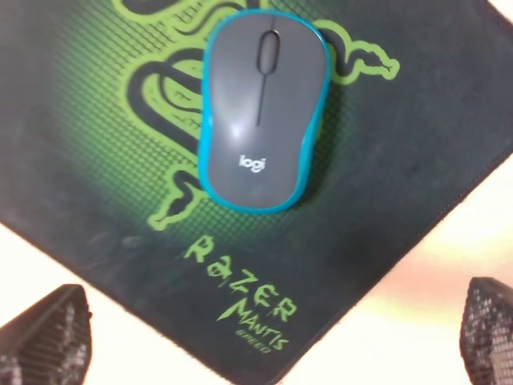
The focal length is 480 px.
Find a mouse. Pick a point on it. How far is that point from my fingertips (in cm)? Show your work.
Where the fingertips would meet: at (274, 319), depth: about 12.0 cm
Mouse: at (268, 63), depth: about 21.5 cm
Ahead = object depth - fingertip depth = 21.5 - 12.0 = 9.5 cm
Right of the fingertips: about 0.1 cm
Down from the fingertips: about -8.9 cm
Total distance = sqrt(ahead^2 + right^2 + down^2) = sqrt(9.5^2 + 0.1^2 + (-8.9)^2) = 13.0 cm
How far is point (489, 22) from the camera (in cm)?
23.5
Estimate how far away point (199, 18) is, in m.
0.238
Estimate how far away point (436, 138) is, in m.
0.252
